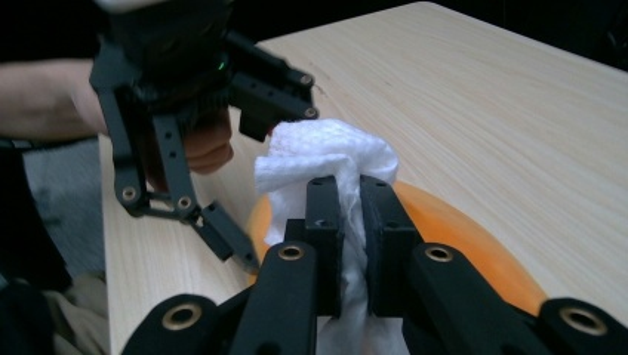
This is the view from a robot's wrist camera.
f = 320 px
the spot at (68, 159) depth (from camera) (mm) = 1432
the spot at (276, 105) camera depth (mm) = 173
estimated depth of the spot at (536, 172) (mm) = 287
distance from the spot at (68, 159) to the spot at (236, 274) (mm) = 1593
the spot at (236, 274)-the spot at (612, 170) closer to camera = spot at (236, 274)
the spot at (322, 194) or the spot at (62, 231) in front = spot at (322, 194)
